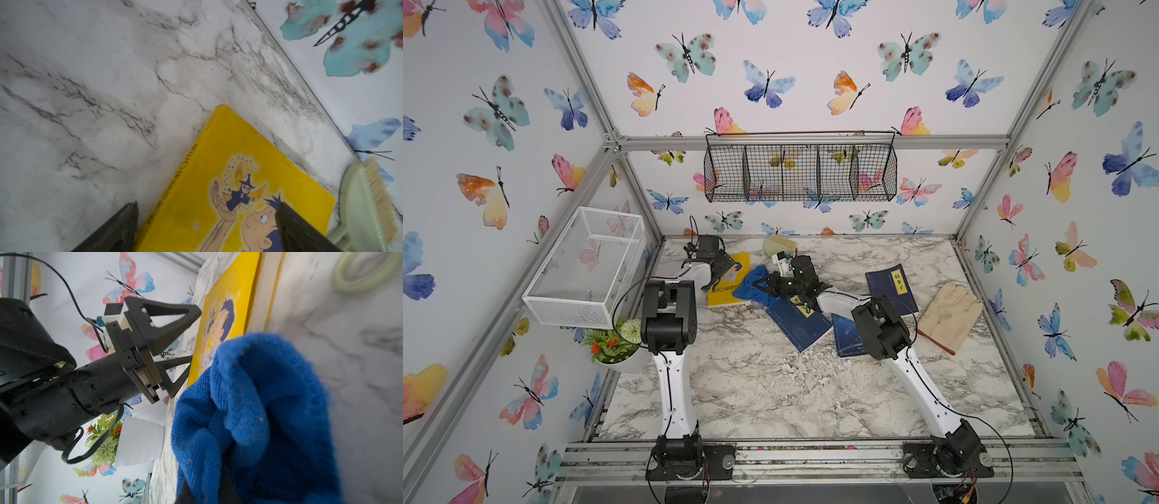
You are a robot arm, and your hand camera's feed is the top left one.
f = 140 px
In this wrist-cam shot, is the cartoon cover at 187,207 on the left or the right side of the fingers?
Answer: left
